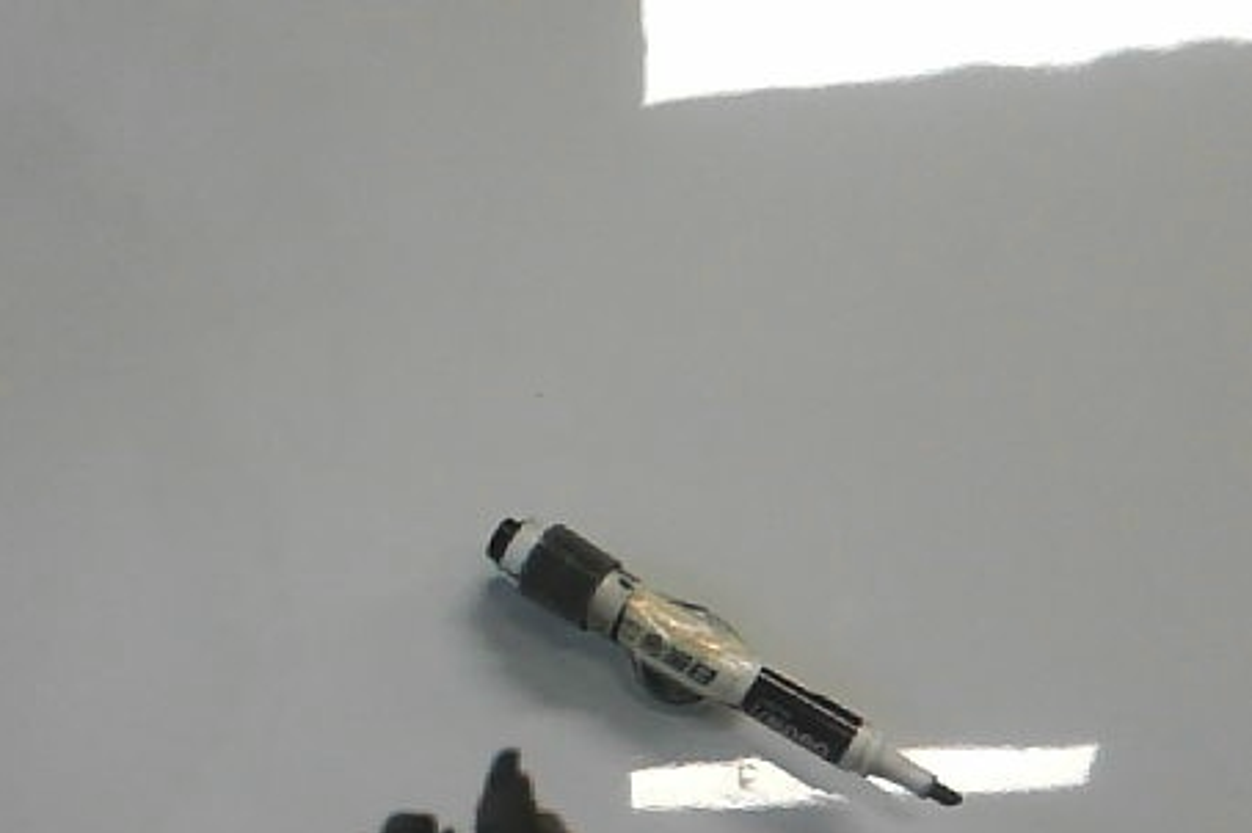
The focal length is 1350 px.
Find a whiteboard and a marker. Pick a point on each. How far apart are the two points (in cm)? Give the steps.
Whiteboard: pixel (39, 415), depth ≈ 40.7 cm
Marker: pixel (712, 660), depth ≈ 35.4 cm
Offset across the image ≈ 20.6 cm
Depth offset = 40.7 − 35.4 = 5.3 cm
Total distance = √(offset across the image² + depth offset²) = √(20.6² + 5.3²) = 21.3 cm
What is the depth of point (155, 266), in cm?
41.6
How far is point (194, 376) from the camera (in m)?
0.407
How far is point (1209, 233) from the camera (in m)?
0.402
